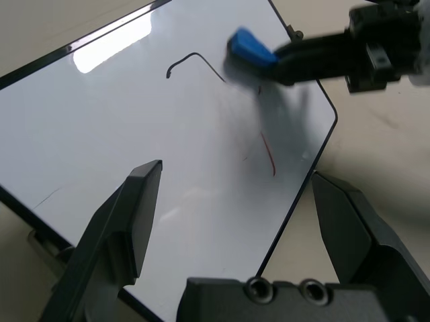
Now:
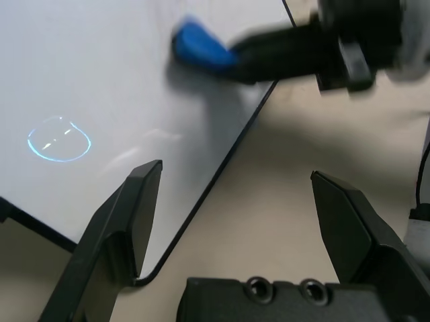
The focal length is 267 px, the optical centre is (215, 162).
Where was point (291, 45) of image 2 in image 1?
moved
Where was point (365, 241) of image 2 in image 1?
on the gripper
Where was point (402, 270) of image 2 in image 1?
on the gripper
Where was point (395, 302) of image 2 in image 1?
on the gripper
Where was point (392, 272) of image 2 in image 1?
on the gripper
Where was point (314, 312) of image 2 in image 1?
on the gripper
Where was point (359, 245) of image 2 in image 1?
on the gripper
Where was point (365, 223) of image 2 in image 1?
on the gripper
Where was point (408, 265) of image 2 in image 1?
on the gripper
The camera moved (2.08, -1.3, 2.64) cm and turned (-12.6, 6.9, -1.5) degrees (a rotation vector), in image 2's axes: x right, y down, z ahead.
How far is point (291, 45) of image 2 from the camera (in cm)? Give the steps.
Same point in image 1: it moved, so can't triangulate
Estimated depth ≈ 18.2 cm
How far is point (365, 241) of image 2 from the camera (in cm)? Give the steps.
Same point in image 1: it moves with the camera, so can't triangulate
Estimated depth ≈ 8.1 cm
